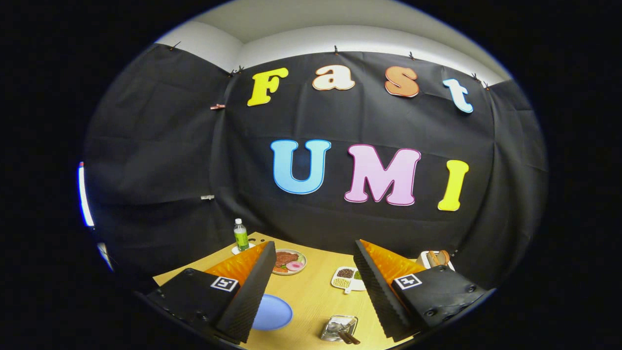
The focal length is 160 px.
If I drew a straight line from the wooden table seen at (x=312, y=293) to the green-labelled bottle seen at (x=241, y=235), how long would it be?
~45.0 cm
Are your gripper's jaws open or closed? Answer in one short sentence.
My gripper's jaws are open.
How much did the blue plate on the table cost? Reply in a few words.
Can't tell from the photo.
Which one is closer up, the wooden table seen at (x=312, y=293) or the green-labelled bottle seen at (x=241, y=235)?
the wooden table
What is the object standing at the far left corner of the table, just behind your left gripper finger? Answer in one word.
Bottle
